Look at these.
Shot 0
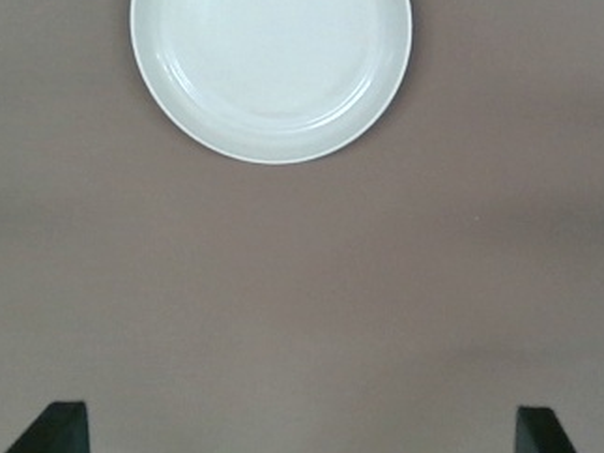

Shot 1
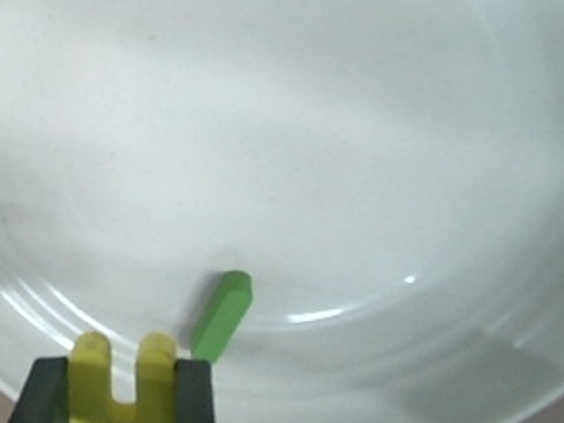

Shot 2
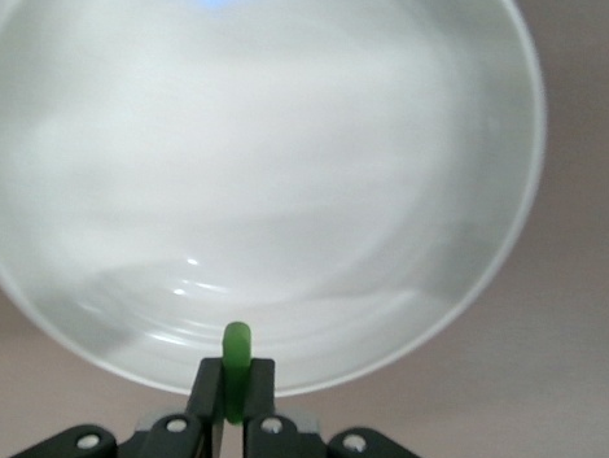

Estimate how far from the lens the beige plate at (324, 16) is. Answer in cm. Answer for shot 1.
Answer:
17.7 centimeters
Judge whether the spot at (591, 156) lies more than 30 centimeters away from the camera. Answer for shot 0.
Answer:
yes
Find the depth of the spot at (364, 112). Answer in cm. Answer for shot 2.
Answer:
18.6 centimeters
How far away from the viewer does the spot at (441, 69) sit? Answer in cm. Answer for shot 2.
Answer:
17.7 centimeters
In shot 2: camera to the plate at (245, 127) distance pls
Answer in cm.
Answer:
18.2 centimeters
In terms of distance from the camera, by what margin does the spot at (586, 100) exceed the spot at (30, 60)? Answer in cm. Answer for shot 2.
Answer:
5.5 centimeters
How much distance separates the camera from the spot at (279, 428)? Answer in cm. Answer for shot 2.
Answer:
11.8 centimeters
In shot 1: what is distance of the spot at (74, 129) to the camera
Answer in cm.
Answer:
18.6 centimeters
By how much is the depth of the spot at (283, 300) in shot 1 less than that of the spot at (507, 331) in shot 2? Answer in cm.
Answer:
4.4 centimeters
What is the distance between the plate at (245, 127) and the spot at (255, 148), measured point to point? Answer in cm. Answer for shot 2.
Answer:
0.9 centimeters
